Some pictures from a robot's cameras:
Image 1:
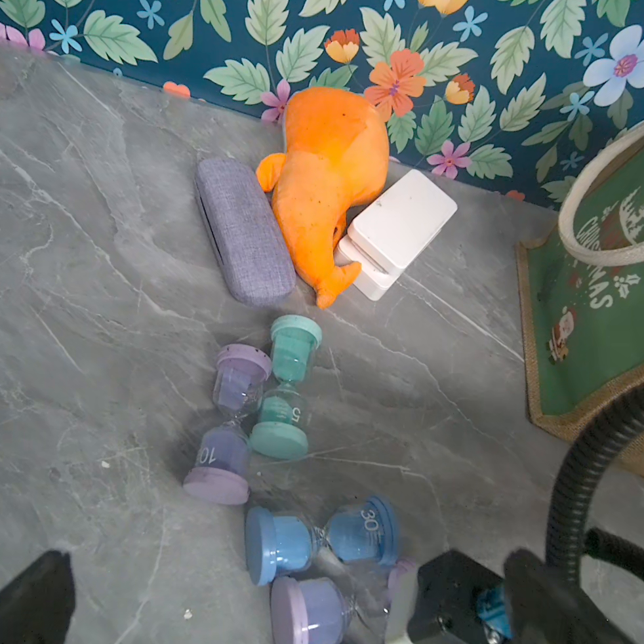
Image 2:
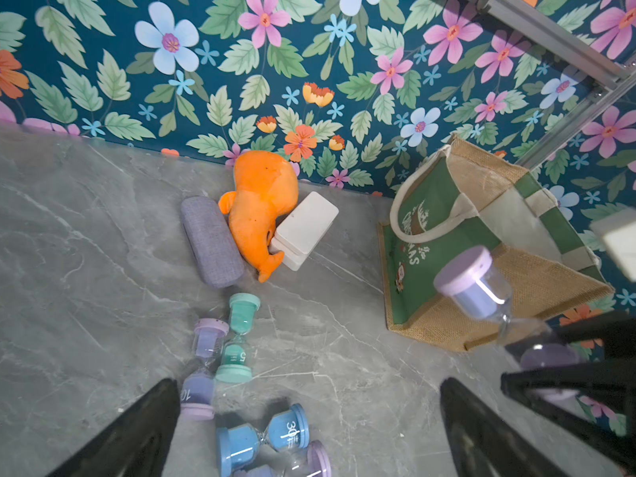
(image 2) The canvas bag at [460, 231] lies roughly 34 cm from the fingertips.
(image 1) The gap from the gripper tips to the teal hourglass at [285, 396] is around 26 cm.
